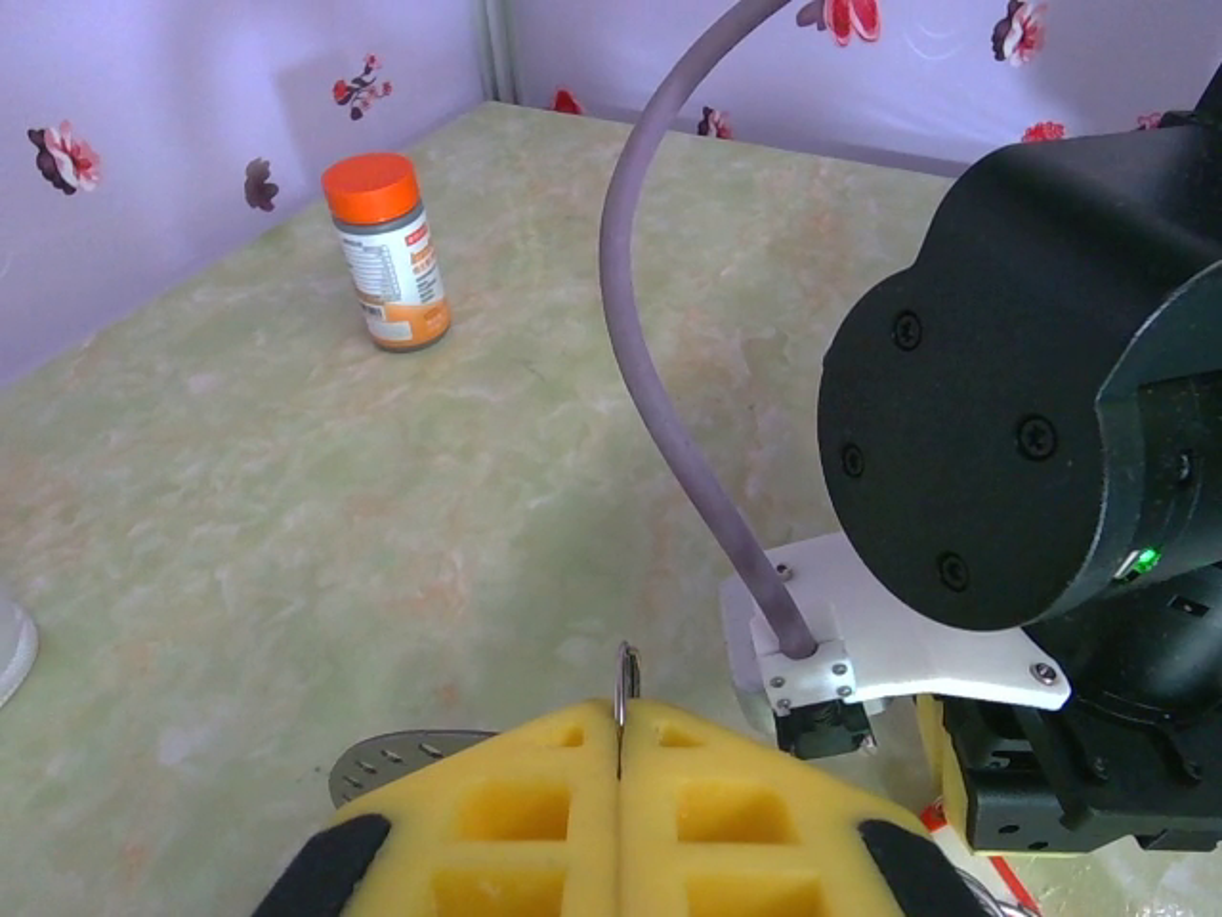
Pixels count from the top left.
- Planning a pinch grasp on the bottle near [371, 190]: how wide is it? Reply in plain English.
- The bottle near [371, 190] has a width of 4.8 centimeters.
